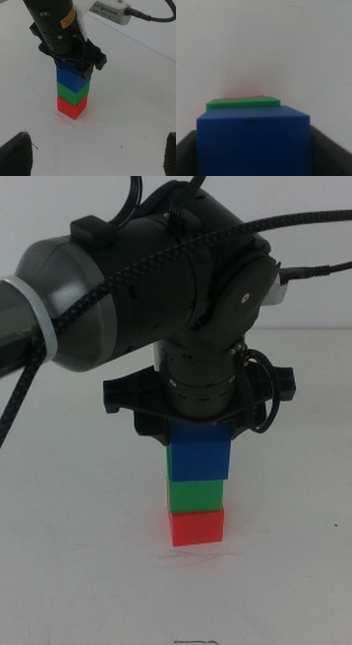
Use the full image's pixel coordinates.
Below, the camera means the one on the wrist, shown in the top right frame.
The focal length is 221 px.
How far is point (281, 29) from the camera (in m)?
0.258
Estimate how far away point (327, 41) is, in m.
0.263
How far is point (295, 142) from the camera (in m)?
0.108
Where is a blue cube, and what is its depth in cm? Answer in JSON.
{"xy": [252, 142], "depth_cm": 10.5}
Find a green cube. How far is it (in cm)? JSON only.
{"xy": [243, 103], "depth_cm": 20.1}
